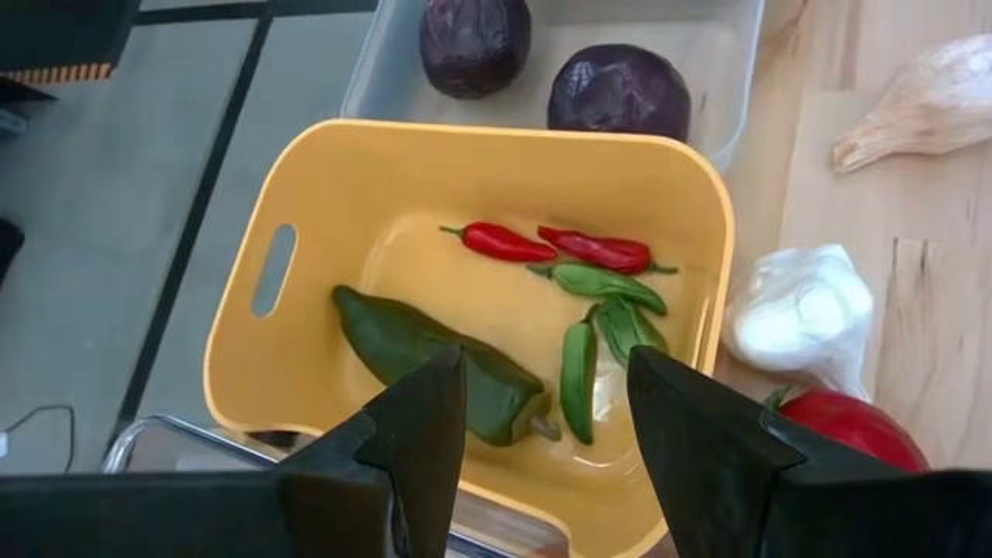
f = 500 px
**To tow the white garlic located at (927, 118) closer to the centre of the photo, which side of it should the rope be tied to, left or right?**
left

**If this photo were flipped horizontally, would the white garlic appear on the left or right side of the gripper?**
left

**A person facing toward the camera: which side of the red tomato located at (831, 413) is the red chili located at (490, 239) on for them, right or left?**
right

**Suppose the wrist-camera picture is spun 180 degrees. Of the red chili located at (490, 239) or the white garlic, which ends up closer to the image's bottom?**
the white garlic

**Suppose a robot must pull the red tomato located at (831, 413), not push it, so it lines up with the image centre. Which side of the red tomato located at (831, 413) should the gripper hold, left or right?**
left

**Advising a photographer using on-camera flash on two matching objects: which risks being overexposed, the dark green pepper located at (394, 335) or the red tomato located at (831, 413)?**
the red tomato

